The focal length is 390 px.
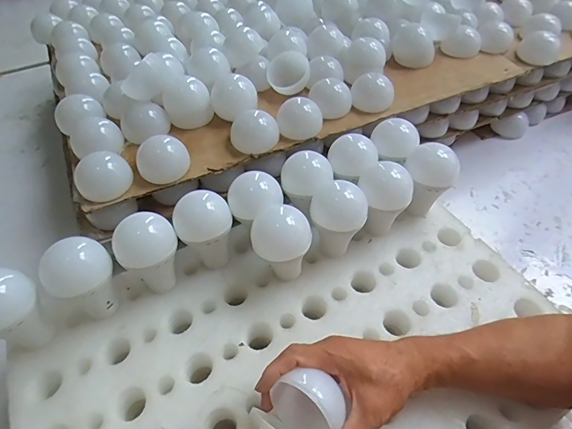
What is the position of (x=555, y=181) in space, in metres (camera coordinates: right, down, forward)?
(0.475, -0.059, 0.686)

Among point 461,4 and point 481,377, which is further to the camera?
point 461,4

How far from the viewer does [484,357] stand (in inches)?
13.70

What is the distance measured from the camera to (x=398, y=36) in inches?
26.02

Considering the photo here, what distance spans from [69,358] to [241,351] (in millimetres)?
185

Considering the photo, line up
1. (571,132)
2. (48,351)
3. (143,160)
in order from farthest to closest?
(571,132), (143,160), (48,351)

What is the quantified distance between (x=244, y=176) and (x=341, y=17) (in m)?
0.412

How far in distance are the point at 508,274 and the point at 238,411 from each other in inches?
13.94

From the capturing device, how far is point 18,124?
802 millimetres

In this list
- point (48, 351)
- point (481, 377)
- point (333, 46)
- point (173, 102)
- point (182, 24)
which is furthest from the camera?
point (182, 24)

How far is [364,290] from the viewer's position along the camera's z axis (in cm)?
46.4

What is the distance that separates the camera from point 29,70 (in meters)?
0.955

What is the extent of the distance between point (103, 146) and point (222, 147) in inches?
6.22

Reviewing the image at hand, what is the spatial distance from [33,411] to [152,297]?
0.151 metres

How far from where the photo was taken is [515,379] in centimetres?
34.6

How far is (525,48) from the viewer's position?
2.275 ft

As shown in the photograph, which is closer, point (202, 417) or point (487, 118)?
point (202, 417)

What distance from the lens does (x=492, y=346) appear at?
13.80 inches

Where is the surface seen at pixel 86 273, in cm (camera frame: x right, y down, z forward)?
(-20.4, 6.1, 39.7)

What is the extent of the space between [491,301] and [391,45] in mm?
450

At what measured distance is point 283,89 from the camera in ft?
1.980

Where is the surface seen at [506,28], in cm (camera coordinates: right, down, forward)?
(40.0, -33.8, 70.7)
